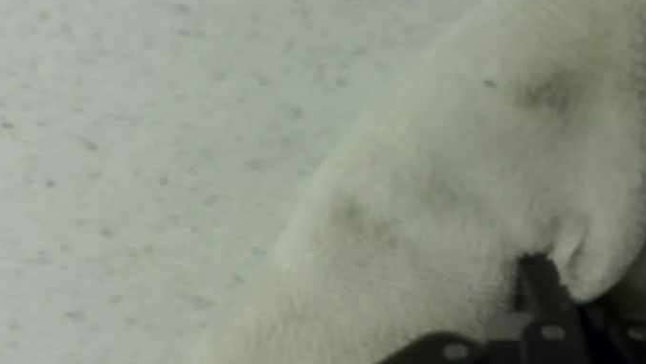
the cloth located at (450, 172) depth ... 6.0 inches.
viewer distance to the point at (412, 200) ... 6.2 inches.
range offset the point at (391, 330) behind the point at (641, 164) ... 1.3 inches.
measured depth of the point at (200, 82) ... 6.9 inches.
the cloth located at (450, 172) distance from the point at (391, 330) ... 1.7 inches.
distance camera to the point at (158, 125) ... 7.2 inches.
Distance (the point at (200, 82), the point at (158, 125)) ... 0.7 inches.
